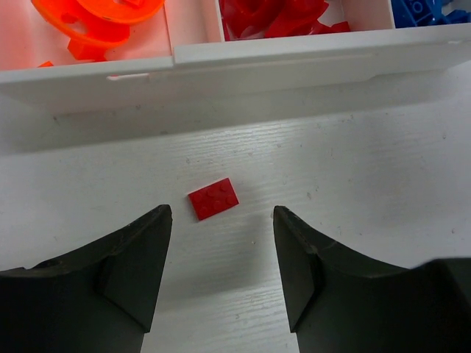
How far left/right must the TCP travel to sit in line with the flat red brick, in cm? Answer: left 0.7 cm
